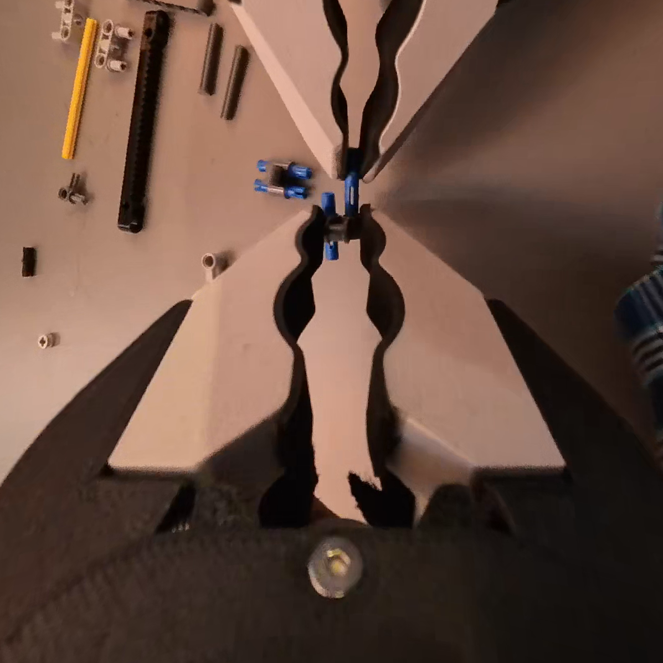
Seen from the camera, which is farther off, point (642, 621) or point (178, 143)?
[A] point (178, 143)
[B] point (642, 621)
[A] point (178, 143)

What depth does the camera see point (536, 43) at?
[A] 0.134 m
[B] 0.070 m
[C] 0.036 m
[A] 0.134 m

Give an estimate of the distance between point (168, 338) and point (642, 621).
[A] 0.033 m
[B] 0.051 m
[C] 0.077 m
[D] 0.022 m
[C] 0.077 m

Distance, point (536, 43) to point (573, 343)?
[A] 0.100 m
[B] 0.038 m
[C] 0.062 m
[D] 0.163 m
[A] 0.100 m

